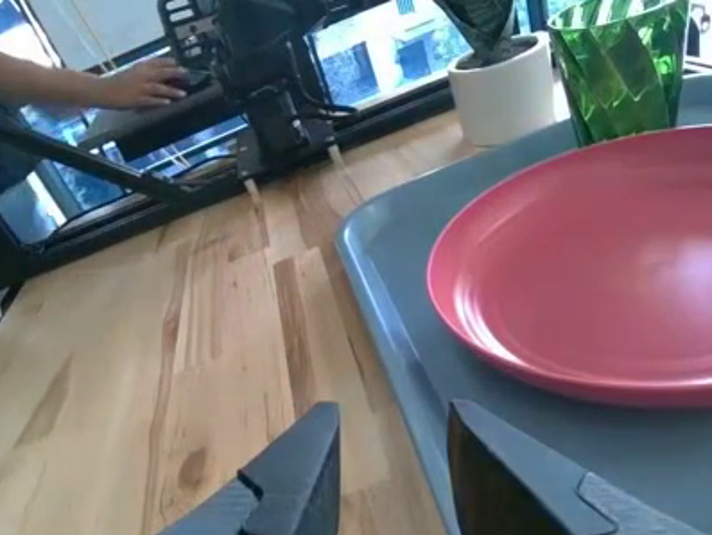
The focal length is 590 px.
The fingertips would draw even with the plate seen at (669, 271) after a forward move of 21.8 cm.
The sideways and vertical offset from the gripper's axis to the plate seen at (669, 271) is 17.1 cm right and 3.1 cm down.
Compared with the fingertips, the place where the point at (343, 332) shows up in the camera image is higher.
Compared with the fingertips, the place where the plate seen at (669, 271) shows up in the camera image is higher.
